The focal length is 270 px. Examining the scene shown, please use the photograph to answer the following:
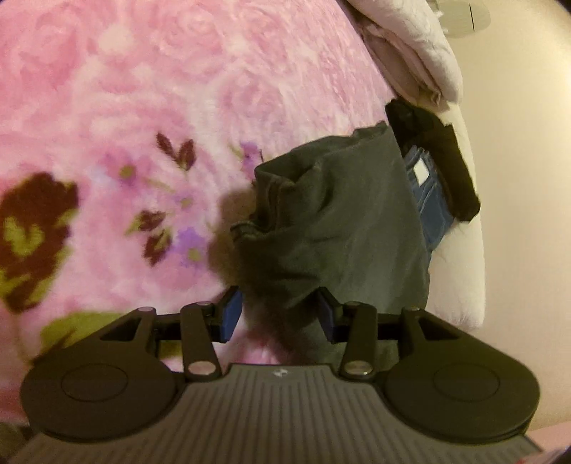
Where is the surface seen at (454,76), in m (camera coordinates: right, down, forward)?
(0.597, -0.523, 0.658)

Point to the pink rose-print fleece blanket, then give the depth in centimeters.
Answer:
[150,106], 12.9 centimeters

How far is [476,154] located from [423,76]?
0.389m

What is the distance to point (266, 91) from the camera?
227mm

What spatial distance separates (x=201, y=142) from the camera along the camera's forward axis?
16.2 cm

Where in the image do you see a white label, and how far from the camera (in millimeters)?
(421, 172), 620 millimeters

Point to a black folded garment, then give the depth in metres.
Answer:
[445, 157], 0.643 metres

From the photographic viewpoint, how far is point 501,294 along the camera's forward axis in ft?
2.383

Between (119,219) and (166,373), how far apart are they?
0.091m

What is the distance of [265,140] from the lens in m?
0.217

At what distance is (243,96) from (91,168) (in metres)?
0.136

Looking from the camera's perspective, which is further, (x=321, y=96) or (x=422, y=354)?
(x=321, y=96)

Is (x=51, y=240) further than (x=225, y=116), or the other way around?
(x=225, y=116)

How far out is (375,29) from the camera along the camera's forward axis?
0.564 m

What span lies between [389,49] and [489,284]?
2.945ft

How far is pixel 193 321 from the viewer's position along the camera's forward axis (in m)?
0.085

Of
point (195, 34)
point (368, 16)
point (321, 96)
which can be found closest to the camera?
point (195, 34)

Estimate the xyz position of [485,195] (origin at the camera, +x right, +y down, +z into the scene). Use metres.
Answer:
(0.781, -0.129, 0.791)

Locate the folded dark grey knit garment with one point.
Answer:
(342,228)

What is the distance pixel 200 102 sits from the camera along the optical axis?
0.526 ft

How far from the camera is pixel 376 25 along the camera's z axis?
21.67 inches
